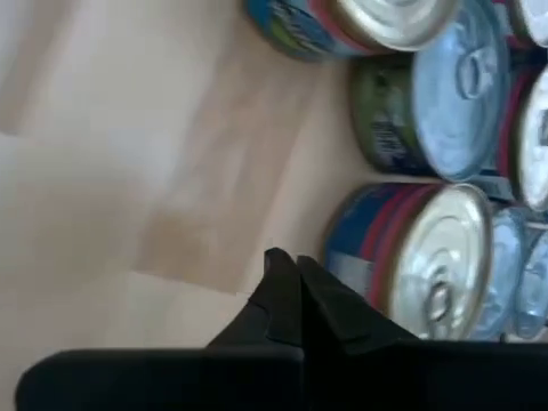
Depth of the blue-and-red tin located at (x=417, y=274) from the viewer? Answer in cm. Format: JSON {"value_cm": 15.9}
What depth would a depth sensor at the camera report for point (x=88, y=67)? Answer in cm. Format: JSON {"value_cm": 10.4}
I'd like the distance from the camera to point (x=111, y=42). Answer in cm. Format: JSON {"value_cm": 10.7}
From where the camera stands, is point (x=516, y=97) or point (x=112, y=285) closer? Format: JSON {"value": "point (x=112, y=285)"}
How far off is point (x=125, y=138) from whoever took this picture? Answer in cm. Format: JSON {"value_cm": 11.3}
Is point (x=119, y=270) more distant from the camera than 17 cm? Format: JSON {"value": false}
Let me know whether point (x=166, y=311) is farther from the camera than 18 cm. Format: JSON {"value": false}
